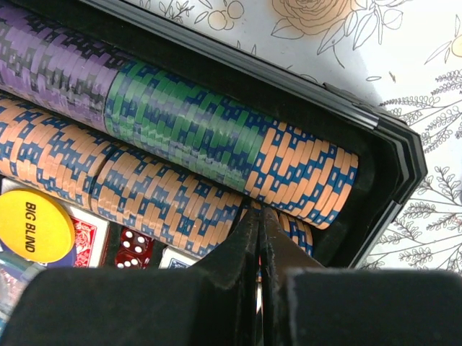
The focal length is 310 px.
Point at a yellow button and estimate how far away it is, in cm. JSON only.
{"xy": [32, 221], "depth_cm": 17.4}
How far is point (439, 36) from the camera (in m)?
0.146
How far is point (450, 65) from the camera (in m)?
0.149
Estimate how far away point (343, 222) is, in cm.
14.2
